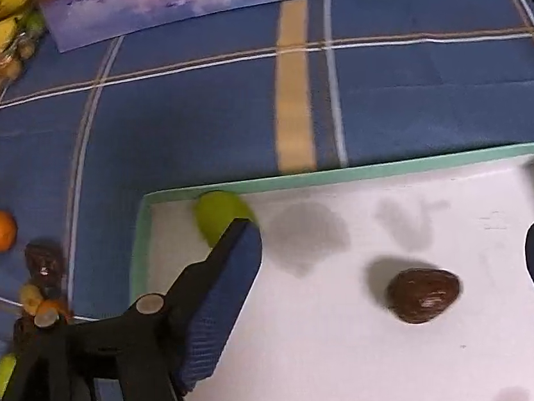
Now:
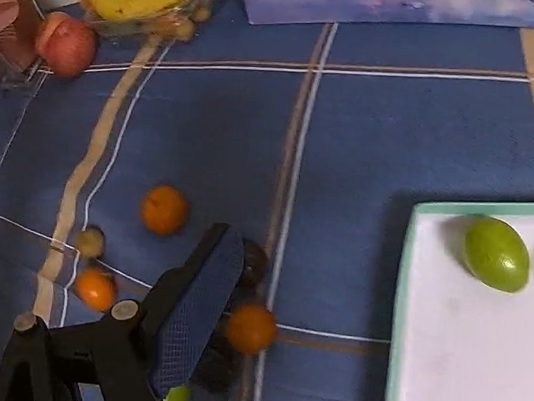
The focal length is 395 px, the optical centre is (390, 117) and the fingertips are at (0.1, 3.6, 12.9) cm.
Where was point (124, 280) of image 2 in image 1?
out of view
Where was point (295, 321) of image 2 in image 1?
[88, 313]
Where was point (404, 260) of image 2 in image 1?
[136, 250]
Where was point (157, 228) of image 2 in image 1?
out of view
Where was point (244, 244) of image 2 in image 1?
[49, 252]
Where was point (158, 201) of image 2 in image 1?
out of view
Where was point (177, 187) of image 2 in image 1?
[8, 210]
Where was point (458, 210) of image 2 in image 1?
[184, 196]
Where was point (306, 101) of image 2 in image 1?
[88, 115]
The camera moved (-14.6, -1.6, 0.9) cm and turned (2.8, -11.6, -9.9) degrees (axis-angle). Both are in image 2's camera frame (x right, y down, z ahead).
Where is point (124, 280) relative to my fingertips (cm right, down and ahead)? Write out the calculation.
Match in image 1: out of view, so can't triangulate
Estimated depth ≈ 24.8 cm
Right of the camera ≈ -21.7 cm
Down from the camera ≈ 13.3 cm
Offset = (right, down, depth) − fingertips = (-21.7, 13.3, 24.8) − (0.1, 3.6, 12.9) = (-21.8, 9.7, 11.9) cm
Between the fingers? no
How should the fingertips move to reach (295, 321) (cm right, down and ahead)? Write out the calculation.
Match in image 1: (88, 313)
Lens distortion: too large to triangulate
Estimated depth ≈ 23.6 cm
Right of the camera ≈ -6.4 cm
Down from the camera ≈ 13.8 cm
Offset = (right, down, depth) − fingertips = (-6.4, 13.8, 23.6) − (0.1, 3.6, 12.9) = (-6.5, 10.2, 10.7) cm
Between the fingers? no
